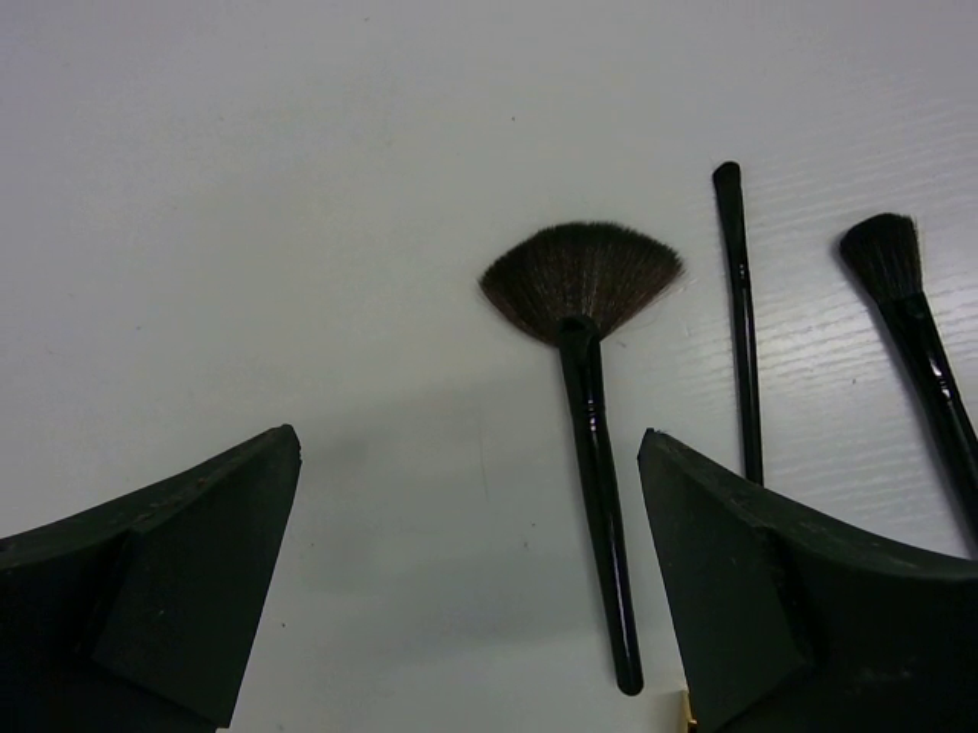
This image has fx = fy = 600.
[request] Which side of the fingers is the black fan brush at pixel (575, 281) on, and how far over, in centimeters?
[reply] Probably 4.0 centimeters right.
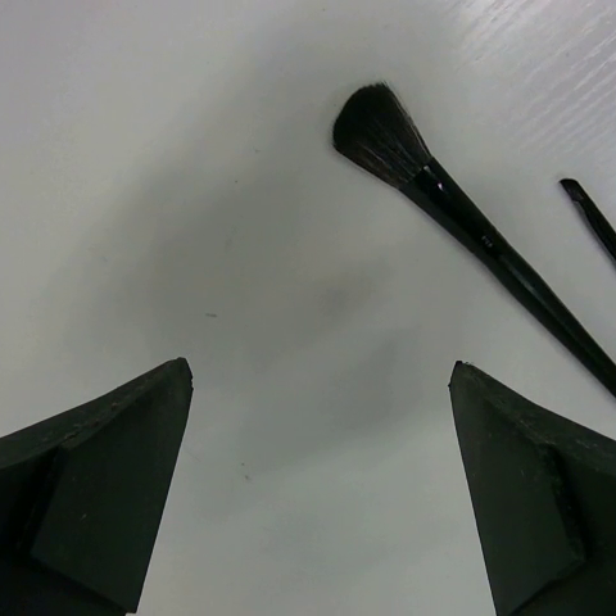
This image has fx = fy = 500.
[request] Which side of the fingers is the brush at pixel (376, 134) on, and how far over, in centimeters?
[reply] Probably 1.8 centimeters right.
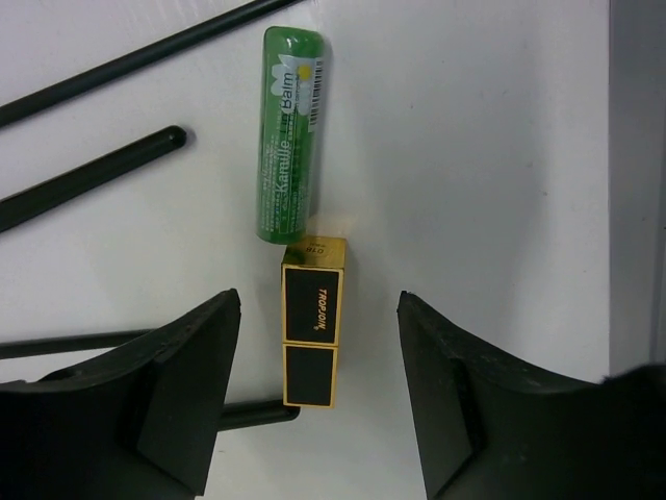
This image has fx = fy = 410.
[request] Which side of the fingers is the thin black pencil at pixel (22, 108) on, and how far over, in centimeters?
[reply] Probably 10.3 centimeters left.
